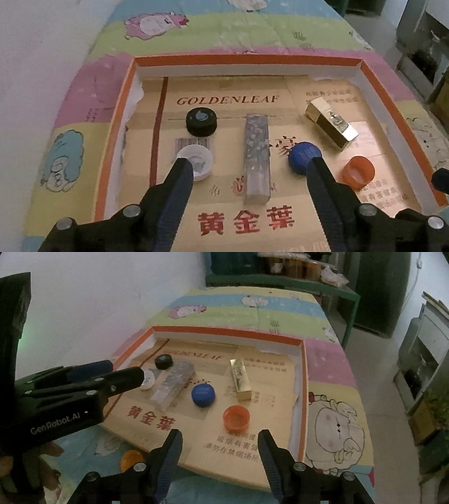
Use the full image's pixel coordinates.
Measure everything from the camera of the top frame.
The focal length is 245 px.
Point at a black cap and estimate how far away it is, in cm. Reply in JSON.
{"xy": [201, 122], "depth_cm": 22.2}
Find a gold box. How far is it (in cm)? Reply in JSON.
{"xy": [331, 122], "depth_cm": 23.5}
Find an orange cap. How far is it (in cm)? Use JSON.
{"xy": [359, 171], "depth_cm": 20.6}
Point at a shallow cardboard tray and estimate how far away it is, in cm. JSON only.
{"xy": [250, 61], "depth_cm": 29.3}
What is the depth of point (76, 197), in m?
0.163
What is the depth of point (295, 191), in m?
0.199
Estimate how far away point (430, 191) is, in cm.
18.4
